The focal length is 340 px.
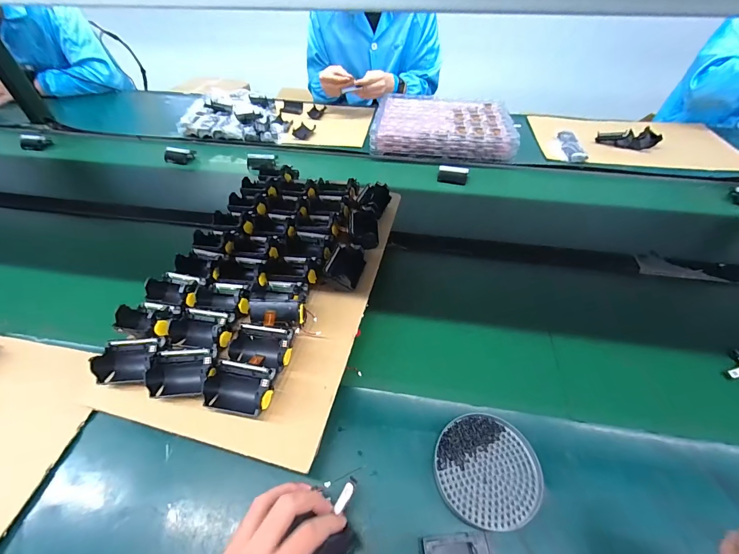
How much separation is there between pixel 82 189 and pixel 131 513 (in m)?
1.378

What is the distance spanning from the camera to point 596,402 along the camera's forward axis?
0.564 m

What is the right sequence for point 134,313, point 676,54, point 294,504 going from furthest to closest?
point 676,54
point 134,313
point 294,504

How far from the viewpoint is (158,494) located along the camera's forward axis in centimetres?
38.6

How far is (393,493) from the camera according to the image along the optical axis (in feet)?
1.241

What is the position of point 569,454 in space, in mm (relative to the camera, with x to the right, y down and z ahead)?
(232, 205, 391)

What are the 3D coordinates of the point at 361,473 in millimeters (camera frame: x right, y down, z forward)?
(-9, 227, 390)

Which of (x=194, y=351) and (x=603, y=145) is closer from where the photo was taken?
(x=194, y=351)

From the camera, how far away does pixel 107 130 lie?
1216mm

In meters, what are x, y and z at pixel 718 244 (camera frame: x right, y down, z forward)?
(0.963, -0.091, 0.930)

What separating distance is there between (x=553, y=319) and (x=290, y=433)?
1.622 feet

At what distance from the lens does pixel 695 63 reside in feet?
3.413

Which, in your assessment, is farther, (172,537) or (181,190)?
(181,190)

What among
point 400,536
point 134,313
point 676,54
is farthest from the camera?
point 676,54

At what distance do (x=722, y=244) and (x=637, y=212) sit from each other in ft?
1.796

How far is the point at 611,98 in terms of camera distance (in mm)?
1462

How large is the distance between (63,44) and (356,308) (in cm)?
137.5

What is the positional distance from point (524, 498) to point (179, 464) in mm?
391

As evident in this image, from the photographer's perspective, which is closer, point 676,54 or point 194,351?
point 194,351

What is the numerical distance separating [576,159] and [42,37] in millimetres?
1666

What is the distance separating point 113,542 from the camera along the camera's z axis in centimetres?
36.2

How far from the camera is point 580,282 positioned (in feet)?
1.999

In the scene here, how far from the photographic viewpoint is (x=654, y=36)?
119.2 centimetres
